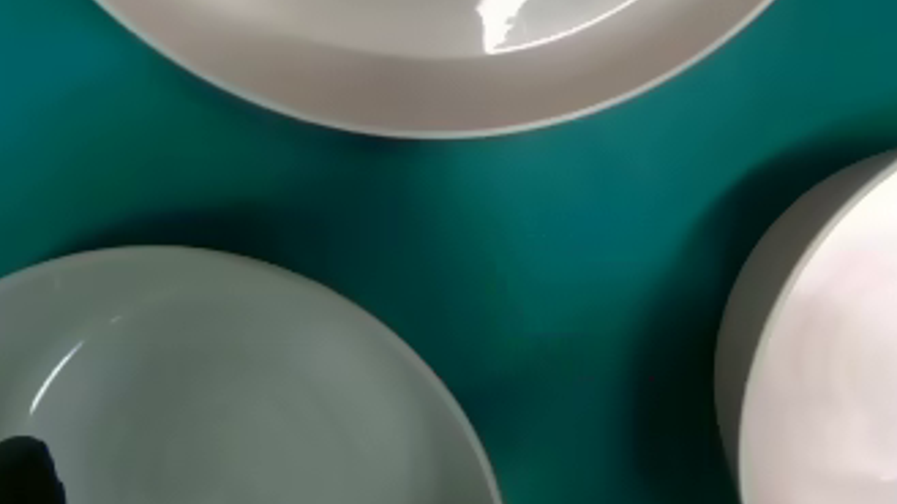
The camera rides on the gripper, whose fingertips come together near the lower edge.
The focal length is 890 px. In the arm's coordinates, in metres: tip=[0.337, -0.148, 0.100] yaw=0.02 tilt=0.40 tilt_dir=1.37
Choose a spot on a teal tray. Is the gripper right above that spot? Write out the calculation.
Teal tray: pixel (543, 246)
Spot straight below the gripper: (441, 300)
Gap right in the image ~ 0.023 m
Gap up in the image ~ 0.013 m
Image right, in the arm's axes = (cos(yaw), sin(yaw)) = (cos(0.02), sin(0.02)) = (1.000, 0.020)
Image up, in the arm's axes = (-sin(yaw), cos(yaw)) = (-0.020, 1.000)
Move = gap right * image right + gap up * image up = 0.023 * (1.000, 0.020) + 0.013 * (-0.020, 1.000) = (0.023, 0.013) m
Goal = tip + move = (0.337, -0.148) + (0.023, 0.013) = (0.360, -0.135) m
Length of the move = sqrt(0.023**2 + 0.013**2) = 0.026 m
Lined up (within 0.02 m)? 0.026 >= 0.02, so no
